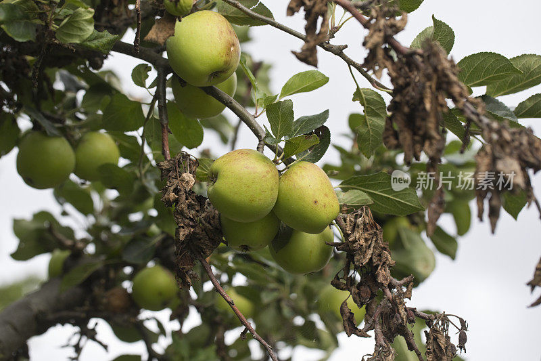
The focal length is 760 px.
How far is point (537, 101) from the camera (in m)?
0.727
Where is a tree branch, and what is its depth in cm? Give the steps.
Position in the image: (237, 309)
Endpoints: (199, 257), (274, 359)
Size in pixels = √((274 − 199)² + (359 − 257)²) = 127 px
Physical size ≈ 10.5 cm
Distance = focal length × physical size ÷ size in pixels = 760 × 10.5 ÷ 127 = 62.8 cm
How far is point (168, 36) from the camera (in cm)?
66.3
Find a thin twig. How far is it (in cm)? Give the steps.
Position in the image: (163, 112)
Endpoints: (159, 67), (166, 160)
Size in pixels = √((166 − 159)² + (160 − 67)²) = 93 px
Physical size ≈ 8.5 cm
Distance = focal length × physical size ÷ size in pixels = 760 × 8.5 ÷ 93 = 69.5 cm
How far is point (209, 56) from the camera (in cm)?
66.2
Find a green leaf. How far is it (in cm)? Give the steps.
Position in the image: (385, 194)
Endpoints: (345, 179), (422, 209)
Size in pixels = √((422 − 345)² + (209 − 179)²) = 83 px
Physical size ≈ 7.8 cm
Distance = focal length × physical size ÷ size in pixels = 760 × 7.8 ÷ 83 = 71.4 cm
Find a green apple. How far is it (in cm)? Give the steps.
Position in the image: (203, 49)
Endpoints: (201, 11), (206, 86)
Size in pixels = √((206 − 201)² + (86 − 11)²) = 75 px
Physical size ≈ 6.7 cm
Distance = focal length × physical size ÷ size in pixels = 760 × 6.7 ÷ 75 = 67.9 cm
